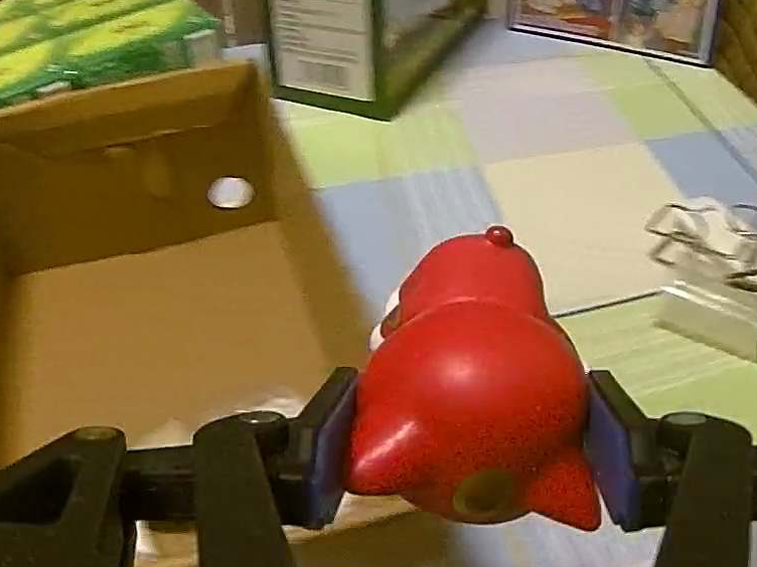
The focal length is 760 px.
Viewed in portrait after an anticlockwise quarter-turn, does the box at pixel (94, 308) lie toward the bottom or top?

bottom

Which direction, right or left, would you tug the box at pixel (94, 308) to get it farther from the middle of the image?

left

